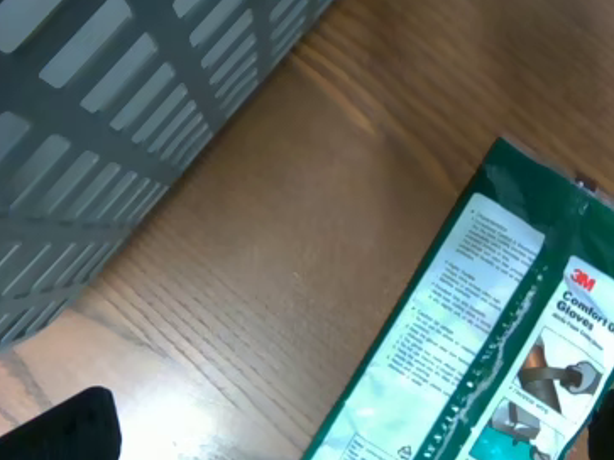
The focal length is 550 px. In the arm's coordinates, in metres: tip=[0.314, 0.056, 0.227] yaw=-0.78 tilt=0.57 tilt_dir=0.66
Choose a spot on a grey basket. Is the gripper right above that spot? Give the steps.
Grey basket: pixel (2, 142)
Spot straight below the gripper: (317, 326)
Error right in the image ≈ -0.077 m
Error up in the image ≈ 0.056 m
Image right, in the arm's axes = (cos(yaw), sin(yaw)) = (cos(-0.78), sin(-0.78)) = (0.711, -0.703)
Image up, in the arm's axes = (-sin(yaw), cos(yaw)) = (0.703, 0.711)
Move = error right * image right + error up * image up = -0.077 * (0.711, -0.703) + 0.056 * (0.703, 0.711) = (-0.015, 0.094) m
Target = tip + move = (0.314, 0.056) + (-0.015, 0.094) = (0.299, 0.150) m
Length of the move = sqrt((-0.015)^2 + 0.094^2) = 0.095 m
Lined up (within 0.02 m)? 0.095 >= 0.02, so no
